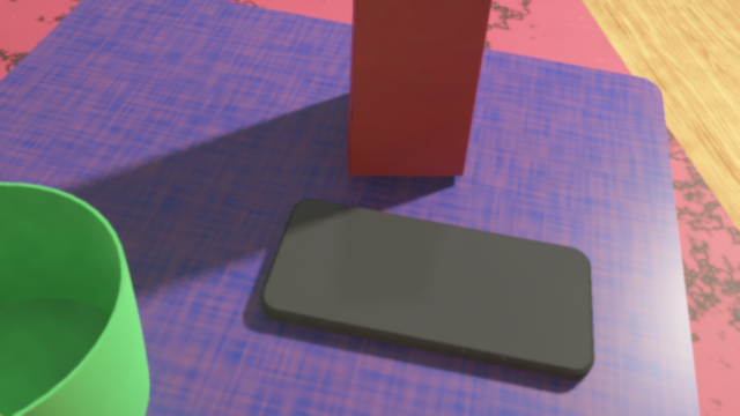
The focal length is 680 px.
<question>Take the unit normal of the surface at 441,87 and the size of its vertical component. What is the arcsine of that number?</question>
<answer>10 deg</answer>
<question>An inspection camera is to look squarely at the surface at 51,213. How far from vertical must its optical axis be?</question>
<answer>88 deg</answer>
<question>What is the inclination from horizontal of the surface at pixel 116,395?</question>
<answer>87 deg</answer>
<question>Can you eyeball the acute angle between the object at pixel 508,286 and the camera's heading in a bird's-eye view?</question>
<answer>83 deg</answer>
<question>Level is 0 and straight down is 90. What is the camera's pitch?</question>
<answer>47 deg</answer>
